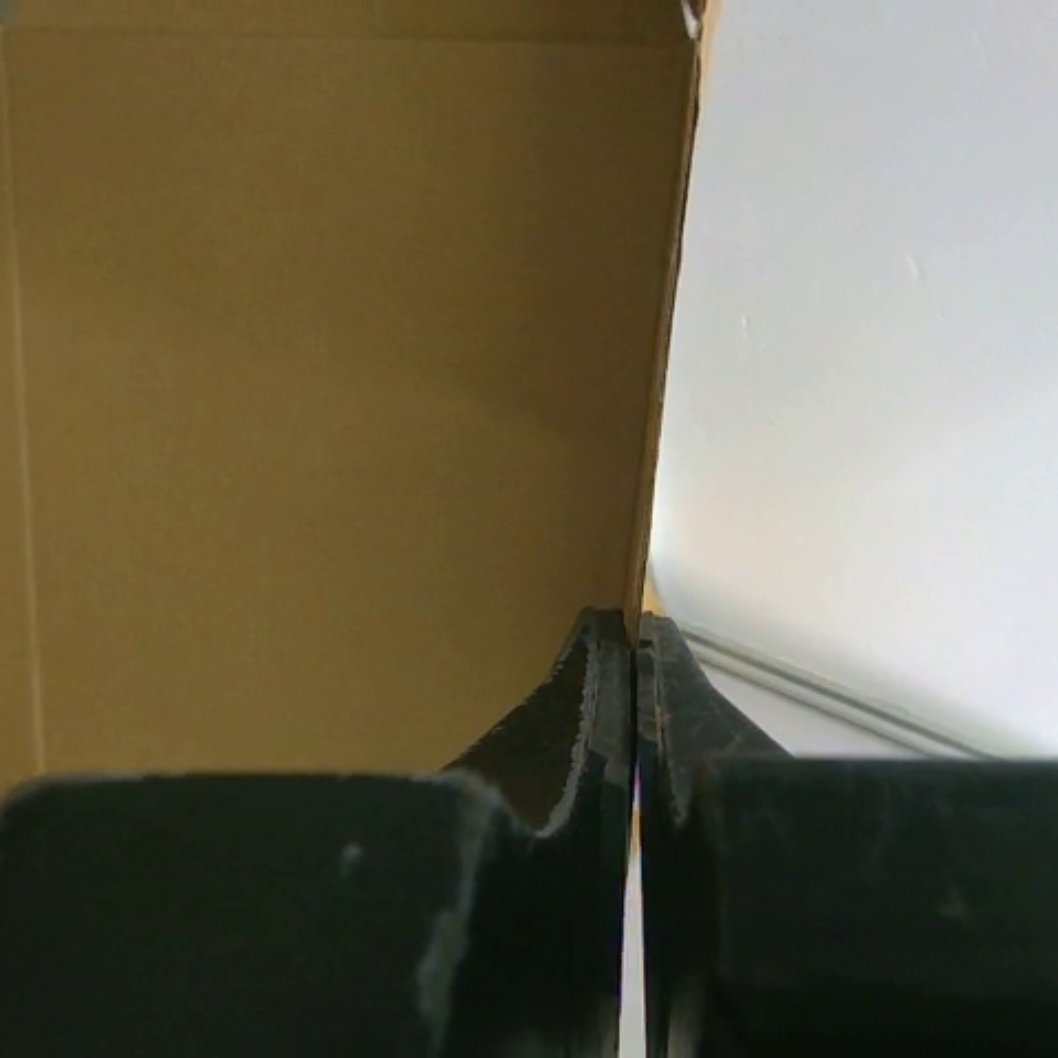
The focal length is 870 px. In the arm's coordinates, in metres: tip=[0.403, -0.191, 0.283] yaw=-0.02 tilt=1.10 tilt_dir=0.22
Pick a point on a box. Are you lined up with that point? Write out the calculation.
Box: at (309, 274)
Where the gripper would land if it went straight down: (44, 418)
Error right in the picture: about 0.034 m
Error up in the picture: about 0.036 m
Picture right, in the arm's axes = (cos(yaw), sin(yaw)) = (cos(-0.02), sin(-0.02)) = (1.000, -0.020)
Picture up, in the arm's axes = (-sin(yaw), cos(yaw)) = (0.020, 1.000)
Move = error right * picture right + error up * picture up = 0.034 * (1.000, -0.020) + 0.036 * (0.020, 1.000) = (0.035, 0.035) m
Goal = tip + move = (0.403, -0.191) + (0.035, 0.035) = (0.438, -0.156) m
Distance to move = sqrt(0.035^2 + 0.035^2) = 0.049 m
Lined up (within 0.02 m)? 0.049 >= 0.02, so no
